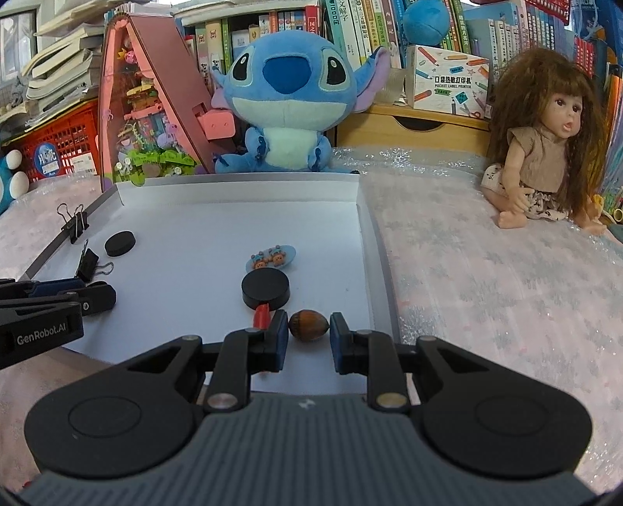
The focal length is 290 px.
> please estimate depth for the brown acorn at <308, 325>
Options: 246 millimetres | 166 millimetres
166 millimetres
> How far off is the spot at <104, 266> from whoever took this picture?
Options: 154 millimetres | 106 millimetres | 223 millimetres
223 millimetres
> Is the small patterned clip at <273, 259> more than 100 millimetres from where the picture was taken?
Options: Yes | No
Yes
> Need depth of the doll at <545, 144> from the camera.
Options: 257 millimetres | 884 millimetres | 477 millimetres
257 millimetres
